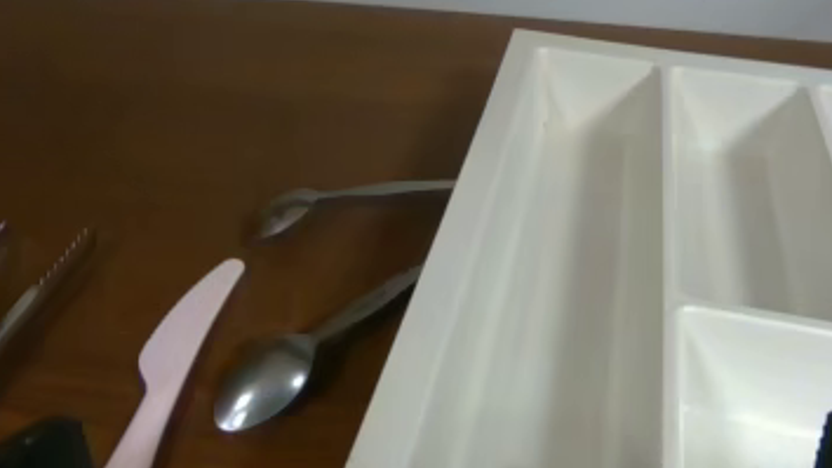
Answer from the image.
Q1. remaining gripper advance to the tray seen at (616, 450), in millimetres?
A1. 141 mm

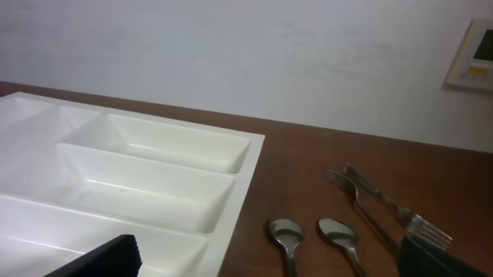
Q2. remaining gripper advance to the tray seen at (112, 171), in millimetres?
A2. 242 mm

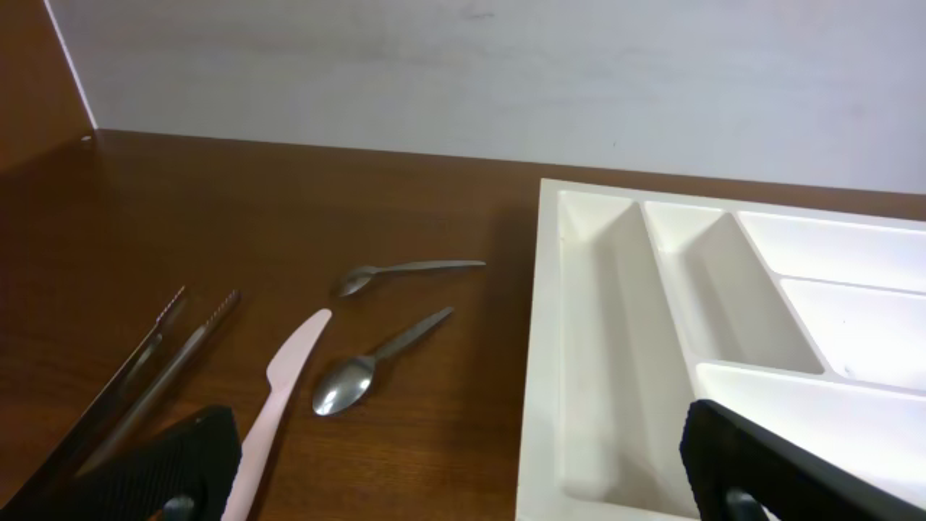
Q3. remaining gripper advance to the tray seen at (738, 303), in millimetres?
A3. 255 mm

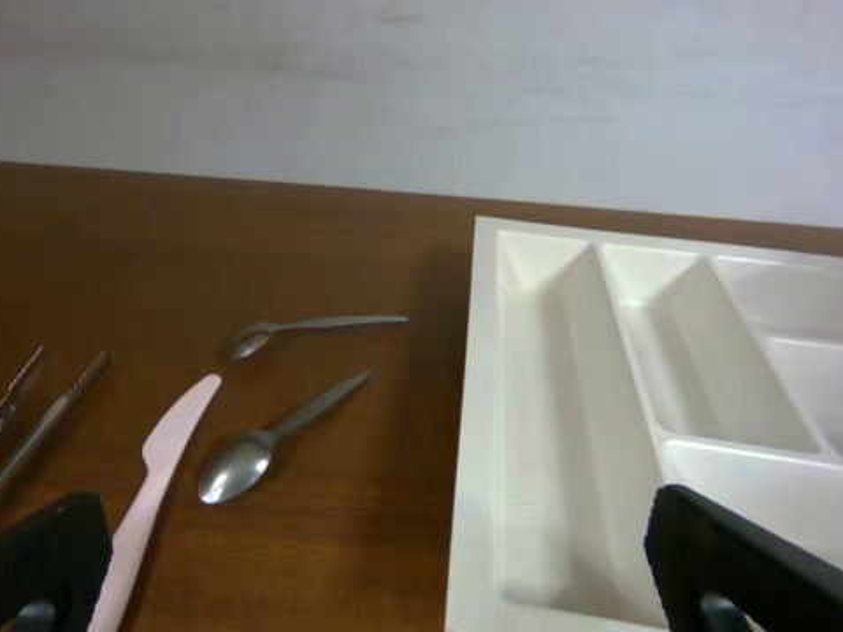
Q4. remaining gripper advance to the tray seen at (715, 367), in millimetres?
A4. 255 mm

